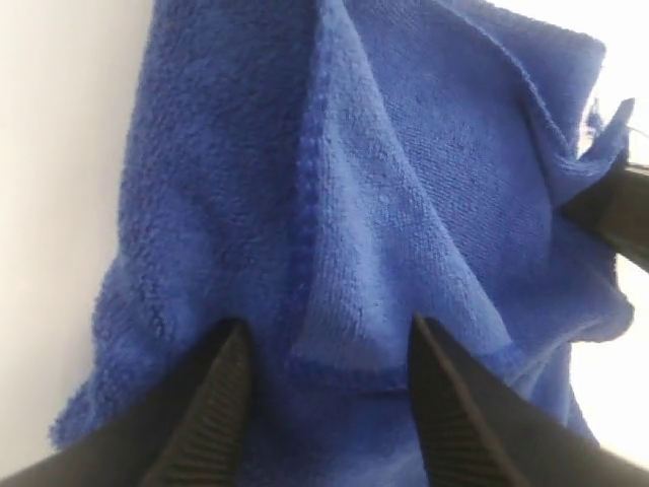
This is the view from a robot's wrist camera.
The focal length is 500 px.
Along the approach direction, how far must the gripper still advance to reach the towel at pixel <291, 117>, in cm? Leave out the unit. 1.3
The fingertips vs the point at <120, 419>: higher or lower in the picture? higher
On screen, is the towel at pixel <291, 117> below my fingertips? no
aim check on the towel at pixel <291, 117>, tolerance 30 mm no
